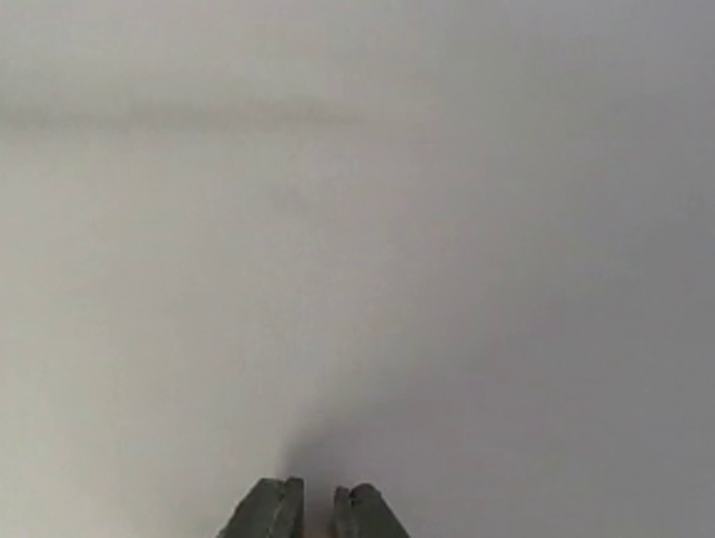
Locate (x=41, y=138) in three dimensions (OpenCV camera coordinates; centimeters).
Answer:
(-4.4, -1.8, 13.9)

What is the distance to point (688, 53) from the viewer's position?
0.148 metres

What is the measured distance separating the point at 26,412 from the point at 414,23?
0.261 feet

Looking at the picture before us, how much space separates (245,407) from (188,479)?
14 millimetres

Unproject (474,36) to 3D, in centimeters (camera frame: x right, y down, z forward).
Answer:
(1.7, -3.3, 14.5)

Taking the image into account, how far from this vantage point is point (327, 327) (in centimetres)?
14.6

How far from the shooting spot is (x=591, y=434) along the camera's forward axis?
152 mm

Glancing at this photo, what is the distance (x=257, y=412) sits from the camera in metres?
0.146

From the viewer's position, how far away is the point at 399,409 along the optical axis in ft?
0.486

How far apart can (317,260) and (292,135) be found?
0.018 meters

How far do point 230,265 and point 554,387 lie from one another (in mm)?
53

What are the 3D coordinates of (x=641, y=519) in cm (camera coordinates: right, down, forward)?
(4.5, 4.0, 15.4)

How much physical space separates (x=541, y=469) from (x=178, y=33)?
8.4 cm

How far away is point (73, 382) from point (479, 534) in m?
0.067

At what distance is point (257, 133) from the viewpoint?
0.467 feet

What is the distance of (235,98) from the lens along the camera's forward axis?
142 millimetres

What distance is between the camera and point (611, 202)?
149 millimetres

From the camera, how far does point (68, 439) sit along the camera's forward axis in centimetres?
14.3
